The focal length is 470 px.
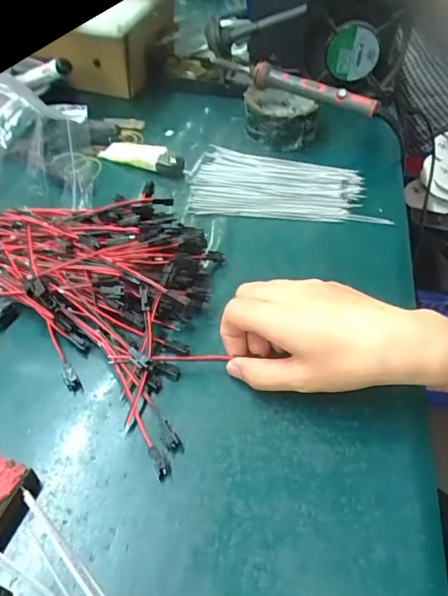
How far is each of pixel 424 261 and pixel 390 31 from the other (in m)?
0.394

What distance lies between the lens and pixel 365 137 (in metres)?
0.535

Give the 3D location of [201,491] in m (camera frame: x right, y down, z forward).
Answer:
(-0.013, 0.114, 0.274)

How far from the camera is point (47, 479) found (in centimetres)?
27.5

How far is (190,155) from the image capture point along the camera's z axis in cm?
51.7

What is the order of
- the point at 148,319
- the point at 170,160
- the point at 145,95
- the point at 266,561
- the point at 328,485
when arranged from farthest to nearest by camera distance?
the point at 145,95, the point at 170,160, the point at 148,319, the point at 328,485, the point at 266,561

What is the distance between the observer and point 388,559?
0.251 m

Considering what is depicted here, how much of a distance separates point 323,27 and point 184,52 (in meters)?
0.176

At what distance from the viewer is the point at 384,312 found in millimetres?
281

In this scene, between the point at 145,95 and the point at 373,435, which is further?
the point at 145,95

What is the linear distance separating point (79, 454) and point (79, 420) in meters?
0.023

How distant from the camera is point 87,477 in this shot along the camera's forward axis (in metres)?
0.277

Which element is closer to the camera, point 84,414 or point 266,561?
point 266,561

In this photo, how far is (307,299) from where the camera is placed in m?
0.292

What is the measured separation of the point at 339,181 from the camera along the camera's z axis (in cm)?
46.1

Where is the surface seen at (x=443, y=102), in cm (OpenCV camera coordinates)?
(52.6, -46.8, 111.4)

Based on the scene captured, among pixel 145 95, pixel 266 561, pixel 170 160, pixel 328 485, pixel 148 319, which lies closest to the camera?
pixel 266 561

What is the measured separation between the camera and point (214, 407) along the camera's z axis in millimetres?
310

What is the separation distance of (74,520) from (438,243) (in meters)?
0.777

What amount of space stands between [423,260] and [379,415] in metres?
0.582

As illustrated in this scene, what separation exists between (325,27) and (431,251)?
43.2cm

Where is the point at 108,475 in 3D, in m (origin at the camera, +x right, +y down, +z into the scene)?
(-0.069, 0.106, 0.278)
